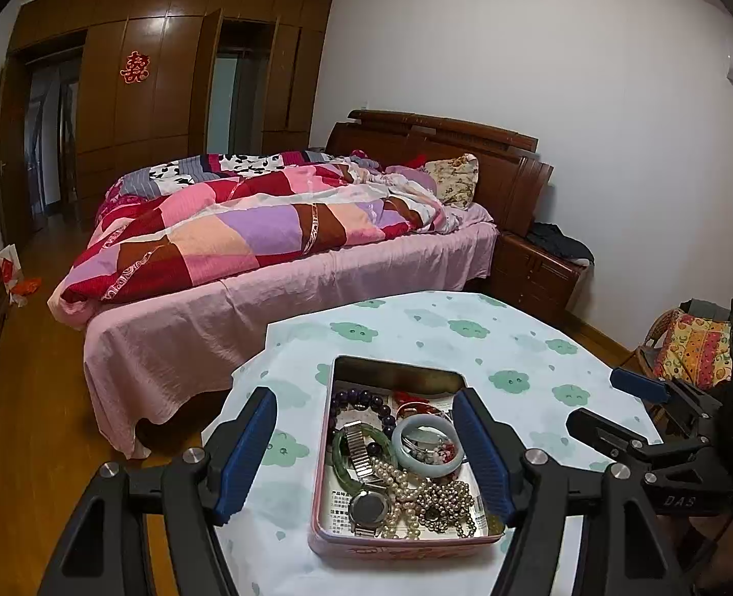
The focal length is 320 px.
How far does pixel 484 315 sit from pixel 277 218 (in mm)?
685

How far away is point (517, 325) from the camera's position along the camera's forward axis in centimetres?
50.9

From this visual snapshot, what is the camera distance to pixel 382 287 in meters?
1.143

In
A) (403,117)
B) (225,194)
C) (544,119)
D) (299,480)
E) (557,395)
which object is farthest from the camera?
(403,117)

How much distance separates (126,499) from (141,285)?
2.507 ft

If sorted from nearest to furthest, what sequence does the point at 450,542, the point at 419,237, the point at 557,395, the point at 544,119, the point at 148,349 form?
the point at 450,542
the point at 557,395
the point at 148,349
the point at 419,237
the point at 544,119

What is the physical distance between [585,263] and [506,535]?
5.474ft

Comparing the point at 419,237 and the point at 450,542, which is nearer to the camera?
the point at 450,542

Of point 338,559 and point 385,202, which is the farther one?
point 385,202

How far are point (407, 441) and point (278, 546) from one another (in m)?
0.160

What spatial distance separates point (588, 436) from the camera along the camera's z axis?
0.128 metres

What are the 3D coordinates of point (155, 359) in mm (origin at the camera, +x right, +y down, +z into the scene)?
(-532, 150, 654)

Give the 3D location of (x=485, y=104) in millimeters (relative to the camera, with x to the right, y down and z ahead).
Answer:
(831, -1359, 1780)

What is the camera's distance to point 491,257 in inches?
66.20

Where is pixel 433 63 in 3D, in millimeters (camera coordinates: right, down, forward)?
(537, -1871, 1956)

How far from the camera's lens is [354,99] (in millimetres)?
2660

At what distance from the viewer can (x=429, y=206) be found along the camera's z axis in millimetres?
1419

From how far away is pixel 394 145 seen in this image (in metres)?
2.203

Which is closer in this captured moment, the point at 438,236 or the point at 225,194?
the point at 225,194

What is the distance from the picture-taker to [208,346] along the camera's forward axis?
2.453 ft

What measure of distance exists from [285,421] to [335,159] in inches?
86.85

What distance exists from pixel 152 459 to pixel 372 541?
3.013ft

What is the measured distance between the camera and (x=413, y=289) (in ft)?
4.208
